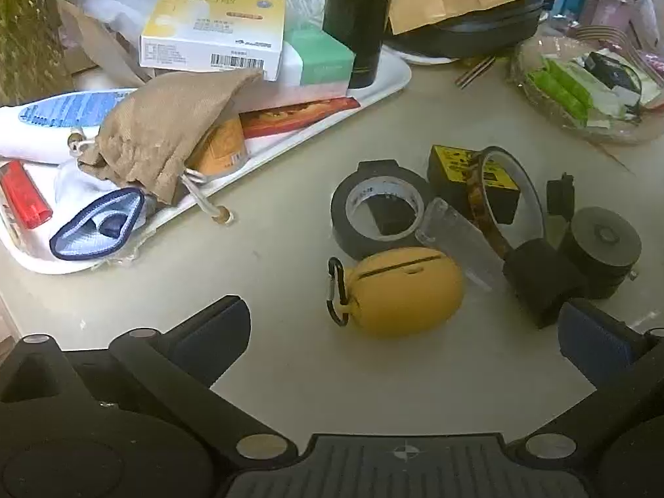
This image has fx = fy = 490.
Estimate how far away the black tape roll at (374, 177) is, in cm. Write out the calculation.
Physical size ~ 7.1 cm
Opposite edges: (331, 217), (433, 193)
Size in pixels = sqrt((433 - 331)**2 + (217 - 193)**2) = 105 px
Distance = focal length * physical size / size in pixels = 490 * 7.1 / 105 = 33.1 cm
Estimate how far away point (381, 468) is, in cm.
5.5
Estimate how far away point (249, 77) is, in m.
0.32
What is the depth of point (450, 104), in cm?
51.2
